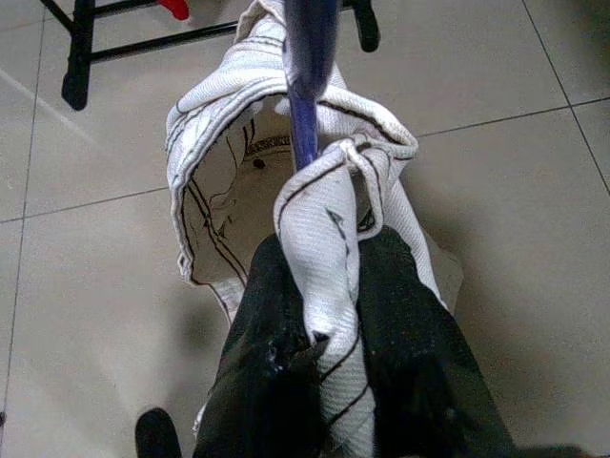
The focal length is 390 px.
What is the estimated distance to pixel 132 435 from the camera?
24.56 inches

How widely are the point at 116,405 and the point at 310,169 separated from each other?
74.2 centimetres

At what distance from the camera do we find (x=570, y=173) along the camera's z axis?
2.193 ft

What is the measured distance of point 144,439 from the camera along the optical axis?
1.935 ft

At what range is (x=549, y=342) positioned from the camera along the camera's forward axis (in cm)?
59.4

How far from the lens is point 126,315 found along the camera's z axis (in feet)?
2.28

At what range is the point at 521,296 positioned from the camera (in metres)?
0.62

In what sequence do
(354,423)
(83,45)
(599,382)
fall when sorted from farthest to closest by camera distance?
(83,45) → (599,382) → (354,423)

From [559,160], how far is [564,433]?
17.38 inches

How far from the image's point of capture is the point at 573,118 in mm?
702

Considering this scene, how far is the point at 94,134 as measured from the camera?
2.738 ft

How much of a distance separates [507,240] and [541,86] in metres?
0.33

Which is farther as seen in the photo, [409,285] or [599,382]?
[599,382]

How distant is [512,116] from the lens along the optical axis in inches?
28.07

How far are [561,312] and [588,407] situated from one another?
137 millimetres

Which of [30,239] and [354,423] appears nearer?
[354,423]

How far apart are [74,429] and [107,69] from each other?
75.5cm

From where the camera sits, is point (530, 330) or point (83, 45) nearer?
point (530, 330)

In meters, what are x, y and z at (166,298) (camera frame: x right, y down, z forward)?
(-0.256, 0.134, 0.693)

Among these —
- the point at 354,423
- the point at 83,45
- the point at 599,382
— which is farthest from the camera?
the point at 83,45

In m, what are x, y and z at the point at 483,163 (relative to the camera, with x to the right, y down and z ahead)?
(0.321, -0.110, 0.693)

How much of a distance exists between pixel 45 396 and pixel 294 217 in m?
0.83

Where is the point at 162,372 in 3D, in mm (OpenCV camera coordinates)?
(-248, 254, 652)
